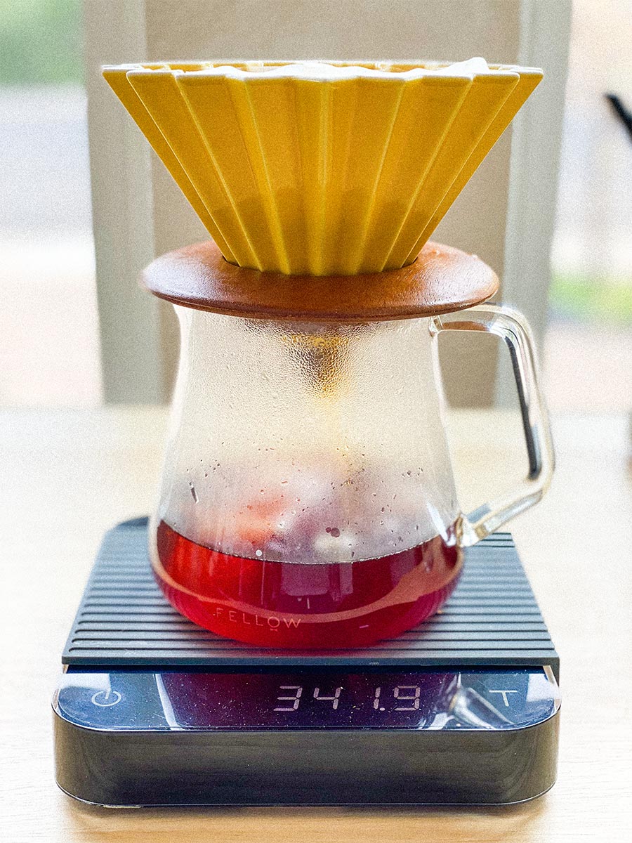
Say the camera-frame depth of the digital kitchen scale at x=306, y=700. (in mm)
Looks like 382 millimetres.

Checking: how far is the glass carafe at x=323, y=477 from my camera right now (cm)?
39.5 centimetres, roughly.

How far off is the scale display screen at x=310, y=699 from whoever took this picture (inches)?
Roughly 15.1 inches from the viewpoint.

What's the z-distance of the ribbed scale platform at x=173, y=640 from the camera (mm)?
About 401 millimetres.

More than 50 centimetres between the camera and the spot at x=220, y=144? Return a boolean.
false

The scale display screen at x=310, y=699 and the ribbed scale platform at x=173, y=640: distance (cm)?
They're about 4.4 centimetres apart.

